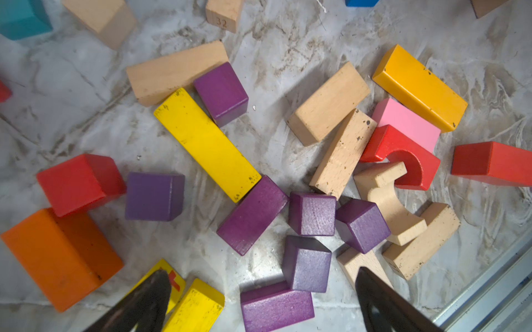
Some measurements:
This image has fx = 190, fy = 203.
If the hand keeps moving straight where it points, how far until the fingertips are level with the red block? That'd be 0.039 metres.
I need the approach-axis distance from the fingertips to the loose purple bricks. Looks like 0.049 metres.
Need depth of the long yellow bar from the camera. About 0.140 metres.
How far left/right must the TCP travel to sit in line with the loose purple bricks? Approximately 0.037 metres right.
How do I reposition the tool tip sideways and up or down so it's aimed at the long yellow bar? Move 0.043 metres left and 0.042 metres up.
